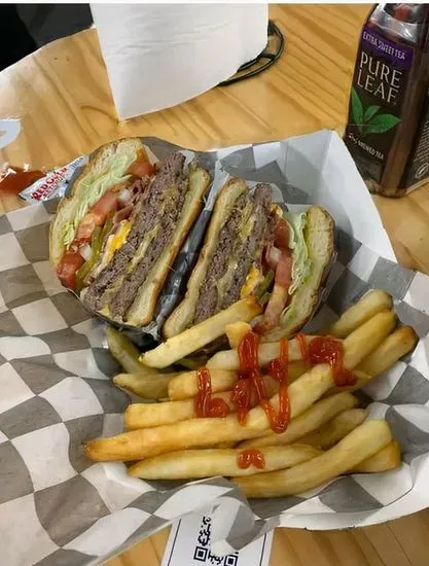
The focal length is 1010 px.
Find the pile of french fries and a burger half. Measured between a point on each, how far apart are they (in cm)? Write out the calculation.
Pile of french fries: pixel (224, 438), depth ≈ 50.9 cm
Burger half: pixel (126, 228), depth ≈ 62.6 cm
Offset across the image ≈ 12.8 cm
Depth offset = 62.6 − 50.9 = 11.7 cm
Total distance = √(offset across the image² + depth offset²) = √(12.8² + 11.7²) = 17.3 cm
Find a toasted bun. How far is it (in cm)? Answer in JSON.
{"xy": [171, 250], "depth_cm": 61.6}
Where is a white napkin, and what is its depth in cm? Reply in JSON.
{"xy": [175, 49], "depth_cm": 71.3}
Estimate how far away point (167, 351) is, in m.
0.547
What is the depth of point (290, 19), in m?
0.848
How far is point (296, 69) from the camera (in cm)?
79.9
